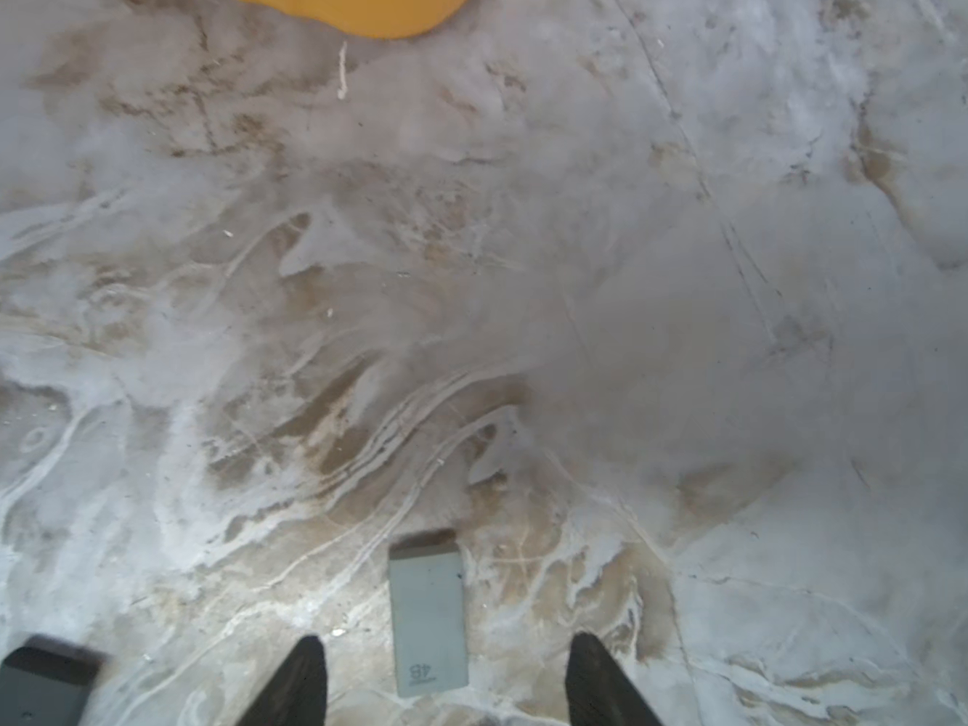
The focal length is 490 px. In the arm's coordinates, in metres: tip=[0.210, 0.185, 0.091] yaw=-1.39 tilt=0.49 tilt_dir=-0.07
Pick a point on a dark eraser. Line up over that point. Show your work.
Dark eraser: pixel (41, 690)
Going straight down, the gripper lands at: (425, 543)
Error right in the image ≈ -0.116 m
Error up in the image ≈ -0.036 m
Image right, in the arm's axes = (cos(yaw), sin(yaw)) = (cos(-1.39), sin(-1.39)) = (0.180, -0.984)
Image up, in the arm's axes = (-sin(yaw), cos(yaw)) = (0.984, 0.180)
Move = error right × image right + error up × image up = -0.116 × (0.180, -0.984) + (-0.036) × (0.984, 0.180) = (-0.056, 0.108) m
New position = tip + move = (0.210, 0.185) + (-0.056, 0.108) = (0.154, 0.293) m
Length of the move = √((-0.056)² + 0.108²) = 0.122 m
Lined up before moving (within 0.02 m)? 0.122 ≥ 0.02, so no
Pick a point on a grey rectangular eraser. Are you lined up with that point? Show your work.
Grey rectangular eraser: pixel (423, 569)
Going straight down, the gripper lands at: (425, 543)
Error right in the image ≈ -0.001 m
Error up in the image ≈ -0.008 m
Image right, in the arm's axes = (cos(yaw), sin(yaw)) = (cos(-1.39), sin(-1.39)) = (0.180, -0.984)
Image up, in the arm's axes = (-sin(yaw), cos(yaw)) = (0.984, 0.180)
Move = error right × image right + error up × image up = -0.001 × (0.180, -0.984) + (-0.008) × (0.984, 0.180) = (-0.008, 0.000) m
New position = tip + move = (0.210, 0.185) + (-0.008, 0.000) = (0.202, 0.185) m
Length of the move = √((-0.008)² + 0.000²) = 0.008 m
Lined up (within 0.02 m)? 0.008 < 0.02, so yes
